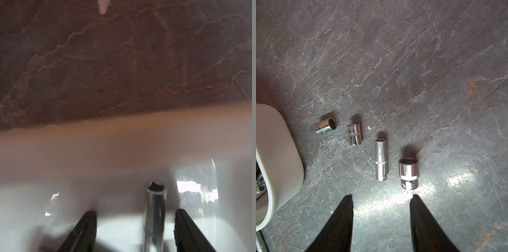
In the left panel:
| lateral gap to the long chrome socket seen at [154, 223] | Right 11 millimetres |
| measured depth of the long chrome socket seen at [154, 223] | 93 millimetres |
